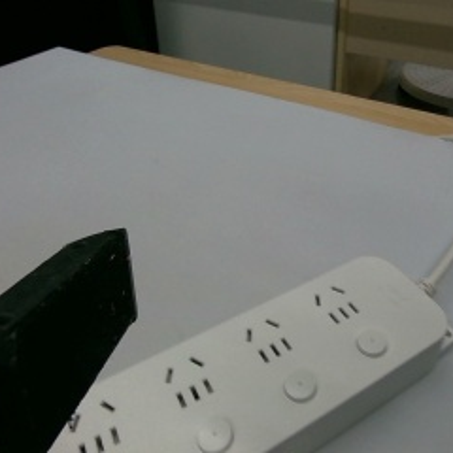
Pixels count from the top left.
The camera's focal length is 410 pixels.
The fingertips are 12.1 cm off the tabletop.
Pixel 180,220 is 0.0 cm above the tabletop.
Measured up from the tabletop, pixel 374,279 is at 3.0 cm.
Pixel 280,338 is 2.9 cm above the tabletop.
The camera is 20.1 cm above the tabletop.
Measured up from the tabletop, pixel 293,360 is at 2.9 cm.
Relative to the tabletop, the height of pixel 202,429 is 3.0 cm.
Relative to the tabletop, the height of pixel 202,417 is 2.9 cm.
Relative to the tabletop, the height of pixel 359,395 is 2.6 cm.
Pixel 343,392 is 2.9 cm above the tabletop.
